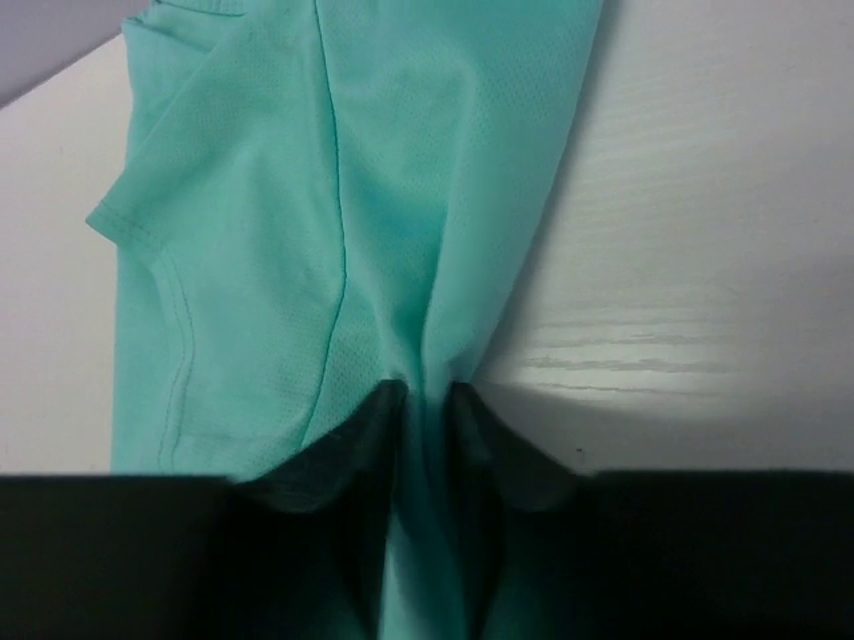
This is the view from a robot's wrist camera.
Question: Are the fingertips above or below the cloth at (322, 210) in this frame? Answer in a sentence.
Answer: In the frame, the fingertips are below the cloth at (322, 210).

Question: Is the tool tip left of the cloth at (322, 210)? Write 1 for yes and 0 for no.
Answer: 0

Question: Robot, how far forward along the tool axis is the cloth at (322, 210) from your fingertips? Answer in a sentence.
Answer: The gripper's remaining advance to be level with the cloth at (322, 210) is 6.6cm.

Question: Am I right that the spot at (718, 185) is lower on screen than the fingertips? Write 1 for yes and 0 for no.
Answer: 0.

